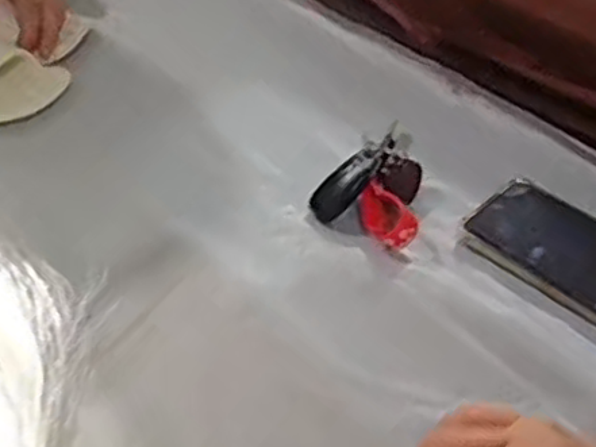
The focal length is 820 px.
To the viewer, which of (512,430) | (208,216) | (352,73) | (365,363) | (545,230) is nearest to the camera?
(512,430)

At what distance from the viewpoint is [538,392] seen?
48.4cm

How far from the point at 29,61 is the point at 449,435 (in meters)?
0.616

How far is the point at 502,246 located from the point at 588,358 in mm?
108

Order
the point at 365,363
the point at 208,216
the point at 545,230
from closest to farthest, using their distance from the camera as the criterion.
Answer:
the point at 365,363, the point at 545,230, the point at 208,216

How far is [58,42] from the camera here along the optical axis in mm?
837

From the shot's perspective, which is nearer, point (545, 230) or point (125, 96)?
point (545, 230)

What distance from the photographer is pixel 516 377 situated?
1.621 feet

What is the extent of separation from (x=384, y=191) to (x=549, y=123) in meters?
0.162

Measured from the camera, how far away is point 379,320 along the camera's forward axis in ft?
1.781

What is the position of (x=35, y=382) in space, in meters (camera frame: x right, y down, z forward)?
(-0.154, 0.096, 0.526)

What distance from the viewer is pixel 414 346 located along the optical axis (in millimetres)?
524

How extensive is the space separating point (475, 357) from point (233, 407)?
152 millimetres

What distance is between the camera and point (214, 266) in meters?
0.595

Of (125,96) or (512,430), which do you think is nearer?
(512,430)

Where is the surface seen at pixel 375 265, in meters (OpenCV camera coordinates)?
(0.056, 0.030, 0.583)

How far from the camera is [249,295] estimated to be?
1.845ft

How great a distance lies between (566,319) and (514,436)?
24.1cm

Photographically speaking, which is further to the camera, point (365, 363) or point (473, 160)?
point (473, 160)

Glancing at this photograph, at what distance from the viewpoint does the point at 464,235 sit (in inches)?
23.02

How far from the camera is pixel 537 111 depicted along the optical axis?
69.9 cm

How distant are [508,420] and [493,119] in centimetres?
41.9

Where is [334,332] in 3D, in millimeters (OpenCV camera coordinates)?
(25, 71, 538)
